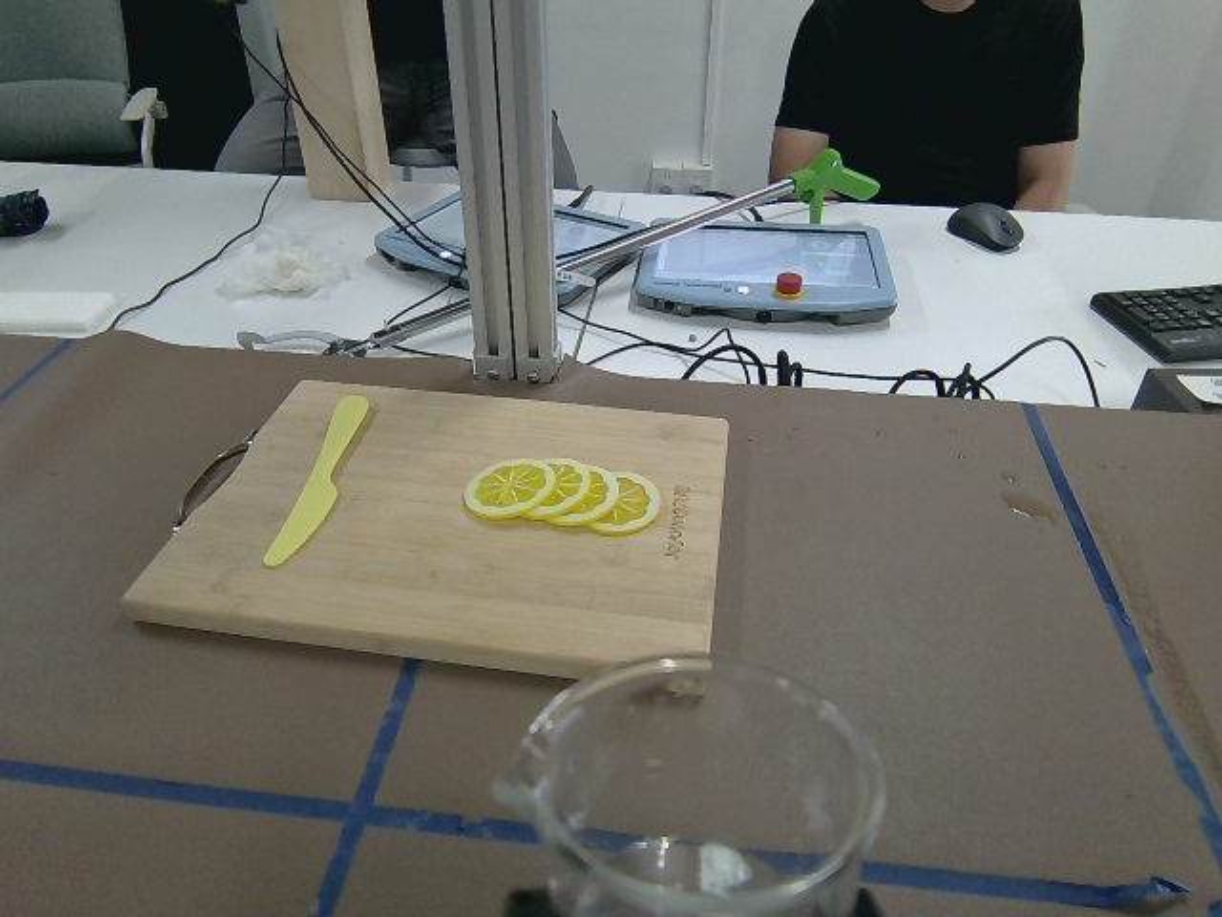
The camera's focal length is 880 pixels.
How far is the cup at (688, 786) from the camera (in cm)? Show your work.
Real size ≈ 18.3 cm
Edge pixels: (495, 786), (883, 786)
Size in pixels = 883 - 495 = 388 px
Distance = focal length × real size / size in pixels = 880 × 18.3 / 388 = 41.5 cm
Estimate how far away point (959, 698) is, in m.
0.468
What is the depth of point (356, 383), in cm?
69.8
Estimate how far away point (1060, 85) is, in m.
1.397
